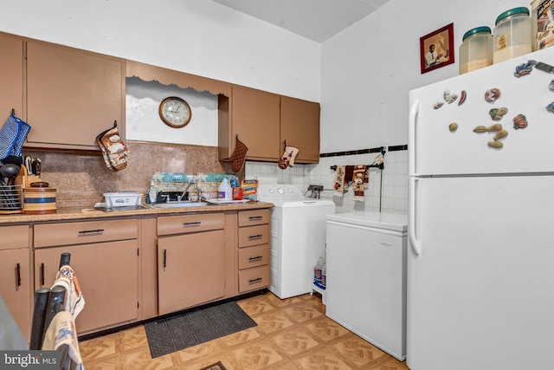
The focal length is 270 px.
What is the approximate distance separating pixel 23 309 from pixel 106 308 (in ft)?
1.49

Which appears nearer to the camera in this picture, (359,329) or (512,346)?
(512,346)

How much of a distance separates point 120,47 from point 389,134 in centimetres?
257

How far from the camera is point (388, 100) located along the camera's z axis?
2666mm

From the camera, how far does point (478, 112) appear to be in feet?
4.20

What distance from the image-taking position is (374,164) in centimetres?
275

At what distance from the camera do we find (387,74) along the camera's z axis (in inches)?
105

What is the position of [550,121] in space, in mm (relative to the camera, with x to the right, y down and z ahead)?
(1081, -249, 1067)

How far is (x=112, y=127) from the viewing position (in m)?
2.19

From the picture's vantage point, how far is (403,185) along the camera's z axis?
8.14ft

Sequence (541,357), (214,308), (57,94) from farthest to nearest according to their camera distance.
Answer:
(214,308)
(57,94)
(541,357)

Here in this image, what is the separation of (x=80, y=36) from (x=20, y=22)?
14.3 inches

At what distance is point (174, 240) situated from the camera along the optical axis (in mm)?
2211

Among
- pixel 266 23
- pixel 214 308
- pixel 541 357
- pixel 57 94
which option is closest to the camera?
pixel 541 357

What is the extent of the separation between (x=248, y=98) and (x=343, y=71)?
120 cm

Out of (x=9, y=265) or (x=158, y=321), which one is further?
(x=158, y=321)

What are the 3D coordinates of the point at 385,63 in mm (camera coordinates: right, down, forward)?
(1082, -1207, 2695)

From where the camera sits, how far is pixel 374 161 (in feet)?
9.10

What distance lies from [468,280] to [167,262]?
2.02 metres

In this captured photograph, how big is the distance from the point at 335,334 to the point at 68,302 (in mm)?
1908

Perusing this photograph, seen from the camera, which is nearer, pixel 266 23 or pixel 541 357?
pixel 541 357

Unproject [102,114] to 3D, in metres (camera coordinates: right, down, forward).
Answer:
(-1.39, -0.56, 2.16)

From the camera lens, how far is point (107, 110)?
85.7 inches
